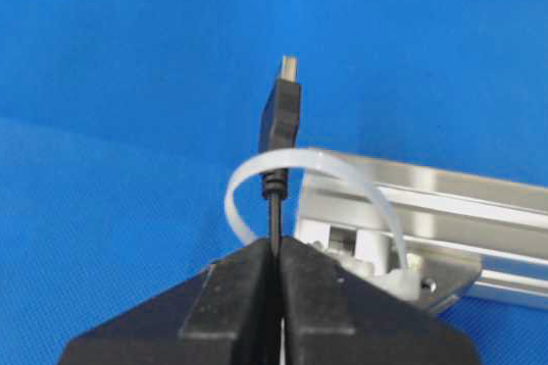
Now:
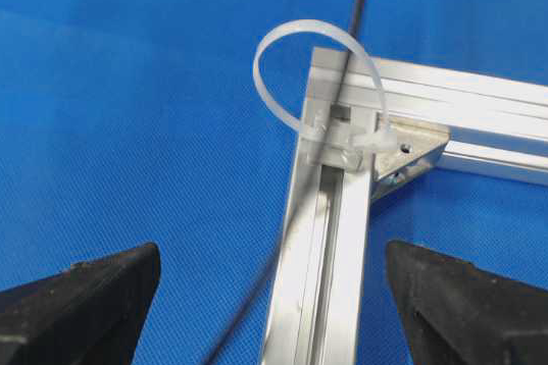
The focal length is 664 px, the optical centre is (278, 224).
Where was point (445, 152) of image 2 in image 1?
[474, 281]
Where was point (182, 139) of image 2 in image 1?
[136, 265]
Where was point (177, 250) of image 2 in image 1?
out of view
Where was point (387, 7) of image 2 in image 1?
[389, 83]
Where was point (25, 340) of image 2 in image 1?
on the gripper
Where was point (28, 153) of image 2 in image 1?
out of view
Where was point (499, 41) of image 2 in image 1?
[525, 123]
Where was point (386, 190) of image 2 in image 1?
hidden
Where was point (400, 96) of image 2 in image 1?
[416, 213]
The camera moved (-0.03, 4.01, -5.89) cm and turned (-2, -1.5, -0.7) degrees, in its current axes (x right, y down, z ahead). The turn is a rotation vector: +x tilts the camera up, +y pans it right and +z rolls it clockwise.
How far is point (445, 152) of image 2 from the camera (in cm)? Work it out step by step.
In image 1: (474, 281)
Lens distortion: small
With the camera's turn undone = (474, 281) rotated by (2, 1.5, 0.7) degrees = (492, 261)
Shift in y = 261 − 152 = 109 px
Pixels from centre = 261 − 224 = 37 px
Depth = (focal length × move down − pixels from centre × move ahead) / shift = (664 × 4.01 − 37 × (-5.89)) / 109 = (2662.64 − (-217.93)) / 109 = 2880.57 / 109 = 26.4 cm
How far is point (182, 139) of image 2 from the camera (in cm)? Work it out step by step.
In image 1: (136, 265)
Lens distortion: small
With the camera's turn undone = (136, 265) rotated by (2, 1.5, 0.7) degrees = (154, 240)
Shift in y = 240 − 139 = 101 px
Pixels from centre = 240 − 224 = 16 px
Depth = (focal length × move down − pixels from centre × move ahead) / shift = (664 × 4.01 − 16 × (-5.89)) / 101 = (2662.64 − (-94.24)) / 101 = 2756.88 / 101 = 27.3 cm
